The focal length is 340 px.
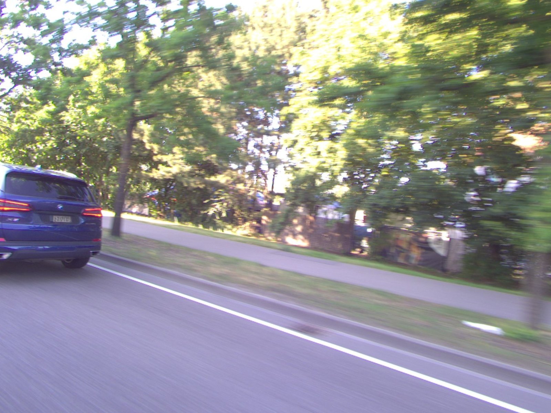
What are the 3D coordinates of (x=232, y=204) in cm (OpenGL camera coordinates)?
(-288, 12, -2290)

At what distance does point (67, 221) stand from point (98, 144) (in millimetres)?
22668

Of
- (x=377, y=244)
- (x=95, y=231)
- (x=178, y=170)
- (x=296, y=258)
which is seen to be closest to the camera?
(x=95, y=231)

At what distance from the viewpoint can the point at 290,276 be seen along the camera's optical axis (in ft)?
25.7

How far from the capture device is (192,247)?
1066 cm

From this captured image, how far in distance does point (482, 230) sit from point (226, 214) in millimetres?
16600

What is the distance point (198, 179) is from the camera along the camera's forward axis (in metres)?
19.9

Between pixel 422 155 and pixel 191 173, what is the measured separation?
14.1 meters

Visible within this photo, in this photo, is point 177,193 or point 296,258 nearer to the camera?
point 296,258

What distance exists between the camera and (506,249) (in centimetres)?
1515

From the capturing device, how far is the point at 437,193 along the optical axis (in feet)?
32.9

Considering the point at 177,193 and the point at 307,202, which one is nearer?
the point at 307,202

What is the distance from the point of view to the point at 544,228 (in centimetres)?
455

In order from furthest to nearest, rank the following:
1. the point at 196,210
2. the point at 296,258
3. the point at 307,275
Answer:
the point at 196,210 → the point at 296,258 → the point at 307,275

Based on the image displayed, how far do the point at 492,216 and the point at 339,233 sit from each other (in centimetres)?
990

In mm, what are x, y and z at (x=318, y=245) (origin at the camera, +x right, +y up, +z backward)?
(2542, -2212, -19861)

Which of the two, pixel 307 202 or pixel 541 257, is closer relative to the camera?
pixel 541 257

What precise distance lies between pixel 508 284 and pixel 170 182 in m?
20.5

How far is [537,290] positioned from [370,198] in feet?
25.3

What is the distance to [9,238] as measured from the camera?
180 inches

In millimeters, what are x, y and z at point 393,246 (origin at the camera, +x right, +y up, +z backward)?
(6214, -2005, -17670)

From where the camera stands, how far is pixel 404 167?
1210 cm

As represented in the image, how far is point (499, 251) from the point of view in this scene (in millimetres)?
14326
